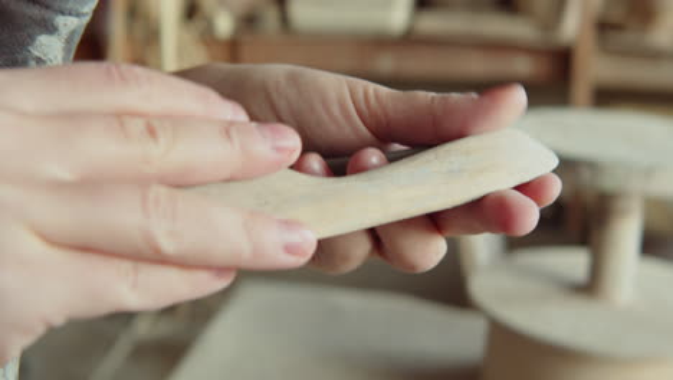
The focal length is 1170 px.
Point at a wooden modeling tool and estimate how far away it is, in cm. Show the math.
Location: (396, 184)
Opposite edges: (194, 190), (557, 159)
Apparent span = √((557 - 194)² + (190 - 159)²) = 364 px
True span ≈ 13.0 cm
Distance = focal length · true span / apparent span = 1170 · 13.0 / 364 = 41.8 cm
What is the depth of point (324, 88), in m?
0.510
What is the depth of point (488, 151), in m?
0.438
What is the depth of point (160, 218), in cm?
36.6
